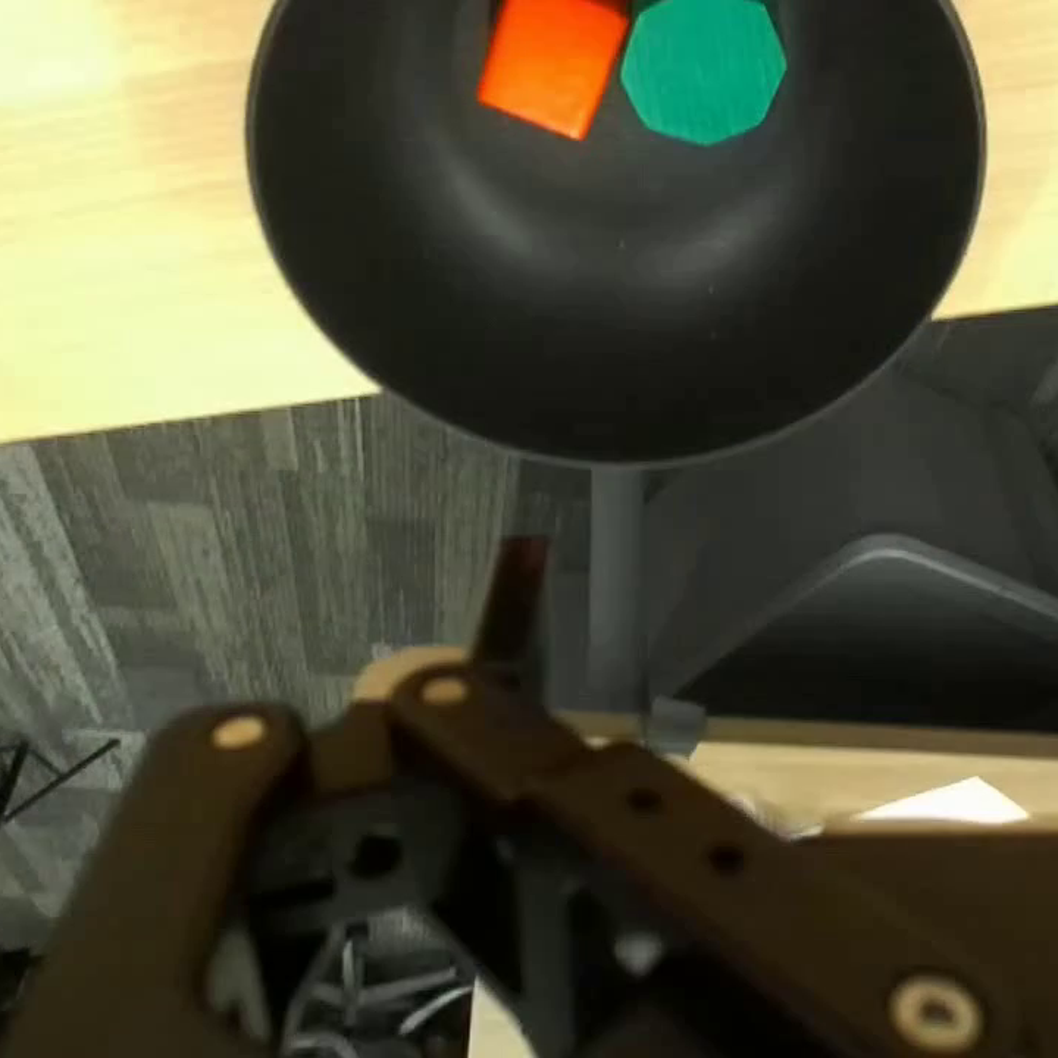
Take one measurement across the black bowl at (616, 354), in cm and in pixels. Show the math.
True span ~ 16.9 cm
Edge pixels: (263, 232), (972, 232)
Span in the image = 972 - 263 = 709 px
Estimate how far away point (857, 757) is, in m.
1.04
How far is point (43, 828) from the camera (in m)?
2.73
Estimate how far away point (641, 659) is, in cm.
115.1
